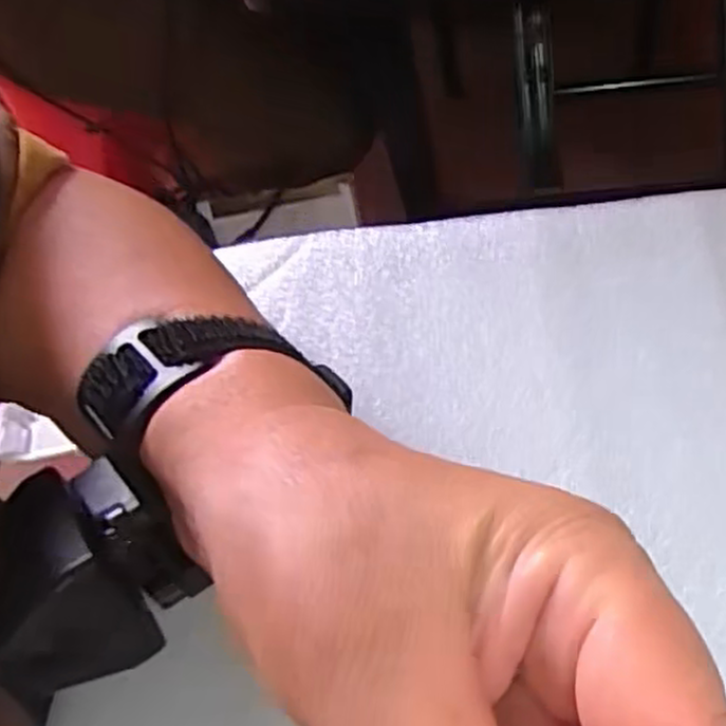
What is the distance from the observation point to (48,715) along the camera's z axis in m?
0.266

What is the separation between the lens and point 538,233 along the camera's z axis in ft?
1.041

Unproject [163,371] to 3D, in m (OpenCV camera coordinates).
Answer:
(-0.046, 0.003, 0.210)

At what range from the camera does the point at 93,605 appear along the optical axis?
8.01 inches

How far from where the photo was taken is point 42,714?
0.266m

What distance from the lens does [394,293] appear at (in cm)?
32.0

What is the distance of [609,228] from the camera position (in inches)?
12.37

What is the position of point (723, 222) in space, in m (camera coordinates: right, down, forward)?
(0.151, -0.058, 0.303)

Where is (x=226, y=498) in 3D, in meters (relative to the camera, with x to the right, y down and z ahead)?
(-0.024, 0.028, 0.162)

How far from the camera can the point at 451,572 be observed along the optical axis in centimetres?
12.9

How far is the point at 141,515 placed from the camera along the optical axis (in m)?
0.216

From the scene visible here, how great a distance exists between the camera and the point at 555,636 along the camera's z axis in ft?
0.390
